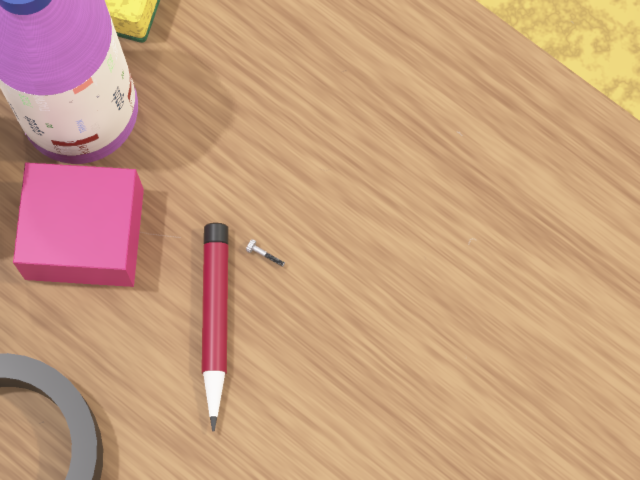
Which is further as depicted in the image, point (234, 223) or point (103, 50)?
point (234, 223)

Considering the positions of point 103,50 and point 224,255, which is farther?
point 224,255

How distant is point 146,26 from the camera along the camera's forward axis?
1.054 meters

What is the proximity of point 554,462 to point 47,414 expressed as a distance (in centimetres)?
26.2

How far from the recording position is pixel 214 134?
104.9 centimetres

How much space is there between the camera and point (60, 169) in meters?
1.008

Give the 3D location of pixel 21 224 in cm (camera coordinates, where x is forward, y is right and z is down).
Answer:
(100.1, -15.3, -0.8)

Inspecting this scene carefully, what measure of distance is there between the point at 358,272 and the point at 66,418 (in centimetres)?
17.0

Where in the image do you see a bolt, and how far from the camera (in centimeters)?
[263,253], 102.5 centimeters

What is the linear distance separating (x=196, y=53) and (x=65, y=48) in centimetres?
15.5

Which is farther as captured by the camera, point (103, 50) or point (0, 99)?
point (0, 99)

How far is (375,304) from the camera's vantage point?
3.348 ft

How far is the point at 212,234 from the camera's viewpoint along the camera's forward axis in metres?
1.020

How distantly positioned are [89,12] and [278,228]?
0.572 ft

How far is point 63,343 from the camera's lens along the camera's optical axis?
102.0 centimetres

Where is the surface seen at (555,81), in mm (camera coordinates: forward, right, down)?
(1051, 127, -85)

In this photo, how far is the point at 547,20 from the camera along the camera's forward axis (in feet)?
6.665

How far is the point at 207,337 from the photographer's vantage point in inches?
39.60
